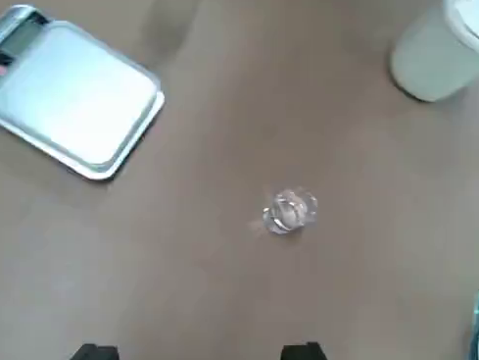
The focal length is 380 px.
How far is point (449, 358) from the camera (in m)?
0.545
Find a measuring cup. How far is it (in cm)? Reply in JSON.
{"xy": [289, 210], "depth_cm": 48.9}
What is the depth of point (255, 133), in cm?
53.1
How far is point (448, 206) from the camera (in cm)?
61.6
